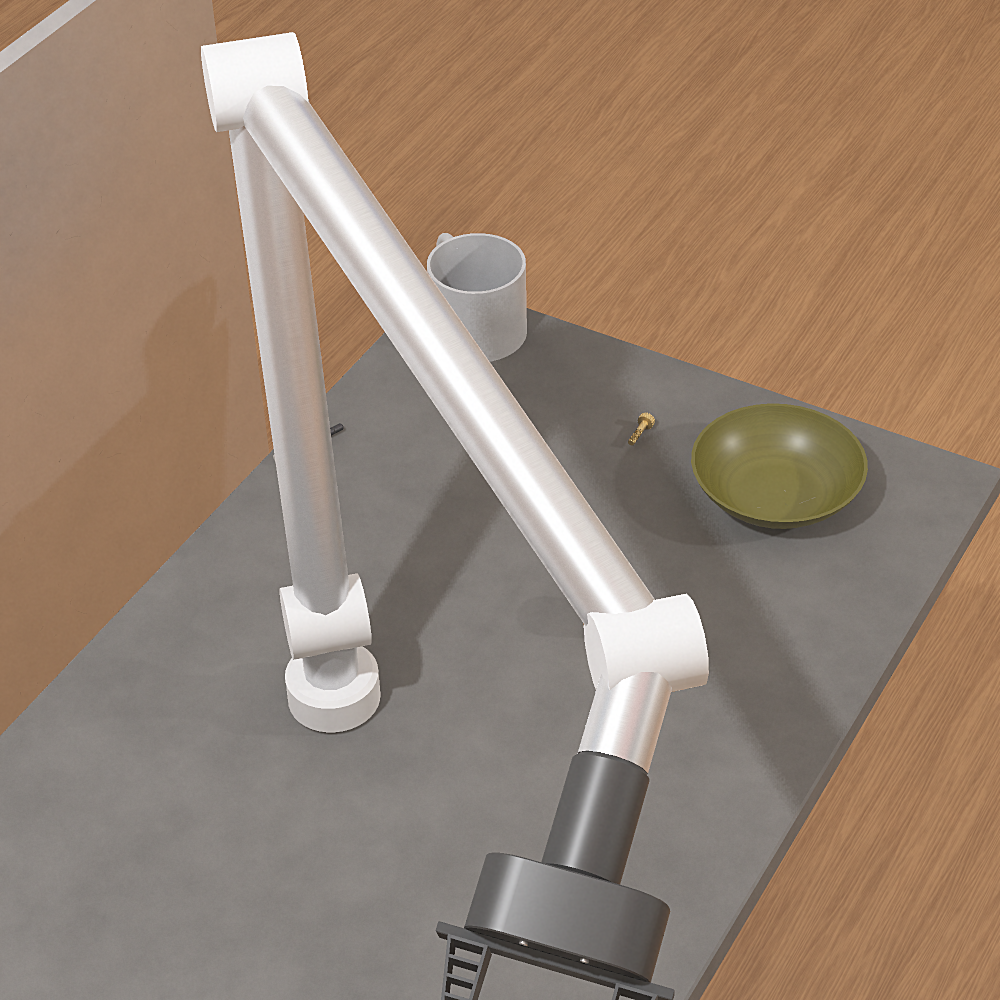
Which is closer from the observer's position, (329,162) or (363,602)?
(329,162)

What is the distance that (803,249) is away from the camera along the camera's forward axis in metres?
3.394

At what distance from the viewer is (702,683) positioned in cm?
125.7

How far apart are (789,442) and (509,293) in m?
0.280

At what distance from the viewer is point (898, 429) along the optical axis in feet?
10.133

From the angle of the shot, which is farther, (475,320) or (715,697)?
(475,320)

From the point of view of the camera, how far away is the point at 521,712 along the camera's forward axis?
5.514 ft

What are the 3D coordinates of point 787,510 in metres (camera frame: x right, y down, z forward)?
(0.238, 0.009, 1.829)

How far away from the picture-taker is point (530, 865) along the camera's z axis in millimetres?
1193

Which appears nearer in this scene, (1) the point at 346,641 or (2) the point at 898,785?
(1) the point at 346,641

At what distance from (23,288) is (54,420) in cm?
15.5

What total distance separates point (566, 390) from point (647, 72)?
1.928 metres

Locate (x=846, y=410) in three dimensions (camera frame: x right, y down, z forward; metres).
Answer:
(0.489, -0.126, 3.120)

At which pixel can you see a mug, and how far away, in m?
(478, 272), 2.020 m

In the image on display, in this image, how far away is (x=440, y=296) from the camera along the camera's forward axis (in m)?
1.324

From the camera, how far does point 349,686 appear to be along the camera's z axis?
5.436 feet

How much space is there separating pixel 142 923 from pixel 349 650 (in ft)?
0.815

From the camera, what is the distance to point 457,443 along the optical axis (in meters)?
1.905
